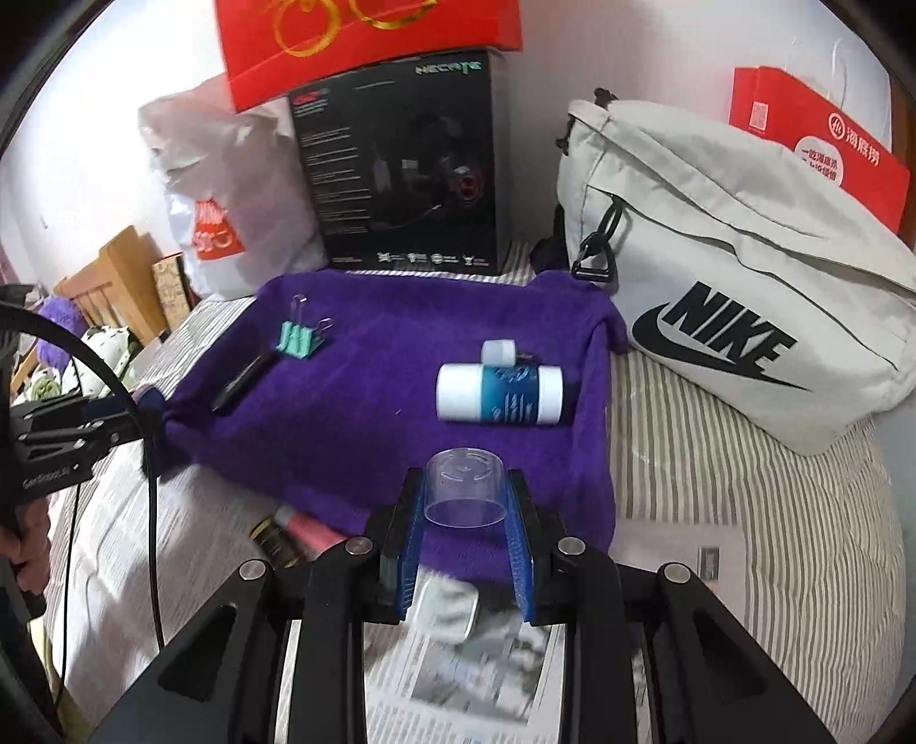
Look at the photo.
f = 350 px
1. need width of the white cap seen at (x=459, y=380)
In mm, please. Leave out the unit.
27
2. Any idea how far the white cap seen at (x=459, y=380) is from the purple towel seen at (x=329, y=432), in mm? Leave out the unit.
102
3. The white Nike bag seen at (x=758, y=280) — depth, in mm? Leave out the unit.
158
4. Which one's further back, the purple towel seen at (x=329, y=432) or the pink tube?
purple towel
